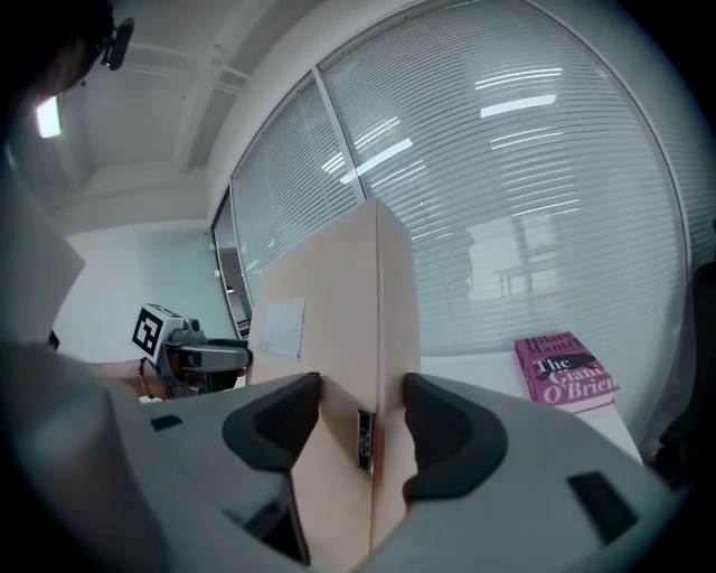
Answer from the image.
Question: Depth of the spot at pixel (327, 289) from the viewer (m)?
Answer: 0.107 m

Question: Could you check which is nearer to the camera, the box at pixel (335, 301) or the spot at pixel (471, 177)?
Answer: the box at pixel (335, 301)

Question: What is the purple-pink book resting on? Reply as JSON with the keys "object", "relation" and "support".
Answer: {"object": "purple-pink book", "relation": "on", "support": "white surface"}

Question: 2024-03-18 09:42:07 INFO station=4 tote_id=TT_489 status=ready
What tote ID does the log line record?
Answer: The log line records the tote ID TT_489.

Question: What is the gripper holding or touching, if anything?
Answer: Its dark fingertips are on either side of the edge of a beige, box-like object, apparently gripping it.

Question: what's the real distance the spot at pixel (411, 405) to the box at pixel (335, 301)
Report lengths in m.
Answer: 0.074 m

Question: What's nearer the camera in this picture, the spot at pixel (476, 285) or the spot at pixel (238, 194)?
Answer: the spot at pixel (476, 285)

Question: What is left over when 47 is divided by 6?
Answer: A remainder of 5

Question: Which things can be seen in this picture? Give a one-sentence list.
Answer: In view are a beige box-like object, a book, a white surface, windows with blinds, ceiling lights, gripper fingers, and another gripper device with a black-and-white marker beside a person's arm.

